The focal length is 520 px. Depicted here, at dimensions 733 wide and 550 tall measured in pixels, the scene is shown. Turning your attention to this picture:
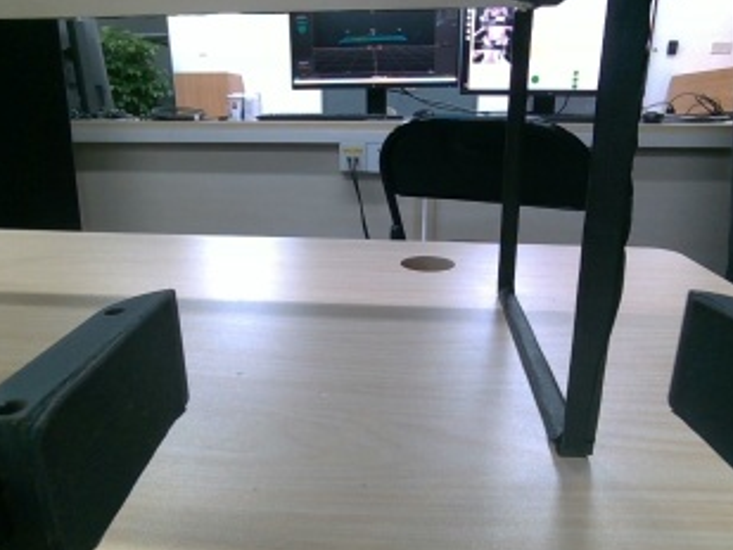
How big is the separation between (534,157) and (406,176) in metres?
0.238

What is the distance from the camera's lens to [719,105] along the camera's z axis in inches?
67.58

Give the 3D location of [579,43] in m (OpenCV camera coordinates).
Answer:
(0.706, -0.765, 1.684)

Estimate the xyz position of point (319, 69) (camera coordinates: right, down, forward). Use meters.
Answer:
(-0.171, -0.744, 1.875)

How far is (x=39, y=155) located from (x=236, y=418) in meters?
1.439

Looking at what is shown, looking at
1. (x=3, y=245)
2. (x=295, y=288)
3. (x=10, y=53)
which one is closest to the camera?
(x=295, y=288)

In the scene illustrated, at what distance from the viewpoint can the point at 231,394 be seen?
26.7 centimetres

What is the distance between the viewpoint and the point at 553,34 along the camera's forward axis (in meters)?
1.691

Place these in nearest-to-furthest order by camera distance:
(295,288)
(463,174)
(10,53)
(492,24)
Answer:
(295,288) < (463,174) < (10,53) < (492,24)

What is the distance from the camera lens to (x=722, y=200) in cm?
144.7

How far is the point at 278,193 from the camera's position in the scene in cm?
165.5

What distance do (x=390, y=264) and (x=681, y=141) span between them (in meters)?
1.329

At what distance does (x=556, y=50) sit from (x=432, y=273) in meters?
1.556

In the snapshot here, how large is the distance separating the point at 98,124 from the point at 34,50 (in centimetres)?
28.1

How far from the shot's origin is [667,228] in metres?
1.503

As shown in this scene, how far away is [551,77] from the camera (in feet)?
5.667

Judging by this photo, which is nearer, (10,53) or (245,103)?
(10,53)

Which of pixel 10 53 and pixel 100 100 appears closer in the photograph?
pixel 10 53

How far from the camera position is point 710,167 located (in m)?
1.433

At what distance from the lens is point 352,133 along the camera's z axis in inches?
61.79

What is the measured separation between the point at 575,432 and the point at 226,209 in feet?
5.228

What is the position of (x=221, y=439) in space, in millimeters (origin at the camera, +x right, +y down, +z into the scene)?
(-64, 73, 230)

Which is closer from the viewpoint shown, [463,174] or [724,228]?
[463,174]
